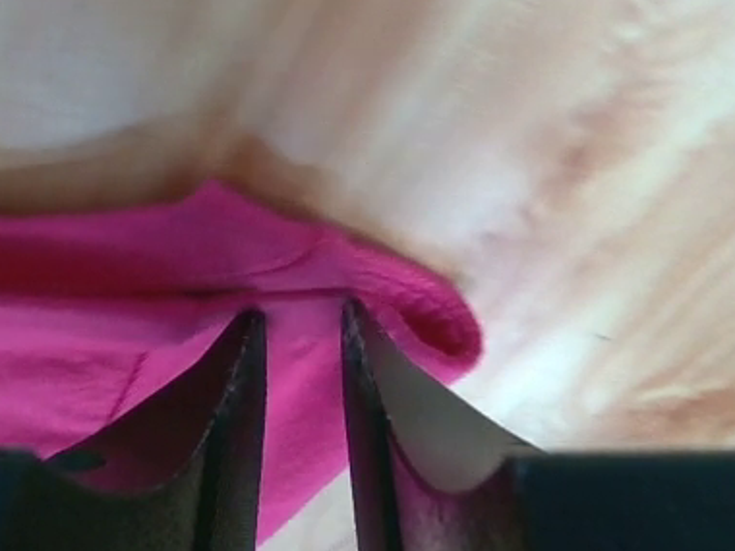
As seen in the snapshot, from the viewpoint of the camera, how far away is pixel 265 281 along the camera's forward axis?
0.460ft

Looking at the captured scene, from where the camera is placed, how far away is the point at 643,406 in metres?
0.20

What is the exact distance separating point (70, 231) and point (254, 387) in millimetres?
42

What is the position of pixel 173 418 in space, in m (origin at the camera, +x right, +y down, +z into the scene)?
(-0.024, 0.017, 0.090)

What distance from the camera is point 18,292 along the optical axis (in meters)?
0.13

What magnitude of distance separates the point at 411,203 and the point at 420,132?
16 mm

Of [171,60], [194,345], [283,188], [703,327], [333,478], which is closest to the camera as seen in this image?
[171,60]

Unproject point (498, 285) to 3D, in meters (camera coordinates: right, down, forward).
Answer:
(0.026, 0.002, 0.156)

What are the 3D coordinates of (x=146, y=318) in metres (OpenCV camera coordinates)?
(-0.042, 0.008, 0.140)

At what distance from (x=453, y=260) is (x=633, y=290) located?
43 mm

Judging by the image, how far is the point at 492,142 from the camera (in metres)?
0.13

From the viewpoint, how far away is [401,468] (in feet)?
0.25

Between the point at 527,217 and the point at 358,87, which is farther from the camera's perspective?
the point at 527,217

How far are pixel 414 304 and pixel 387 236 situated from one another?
0.02 meters

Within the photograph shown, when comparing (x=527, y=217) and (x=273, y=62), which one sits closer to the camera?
(x=273, y=62)

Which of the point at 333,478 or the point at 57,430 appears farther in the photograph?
the point at 333,478

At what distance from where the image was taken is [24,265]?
0.420ft

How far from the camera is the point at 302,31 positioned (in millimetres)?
106

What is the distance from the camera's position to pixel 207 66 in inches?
4.25

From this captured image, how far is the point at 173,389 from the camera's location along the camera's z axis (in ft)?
0.33

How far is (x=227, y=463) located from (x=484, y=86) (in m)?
0.07

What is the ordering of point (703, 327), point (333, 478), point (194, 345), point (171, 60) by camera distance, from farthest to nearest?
point (333, 478), point (703, 327), point (194, 345), point (171, 60)

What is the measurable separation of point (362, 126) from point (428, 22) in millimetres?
20
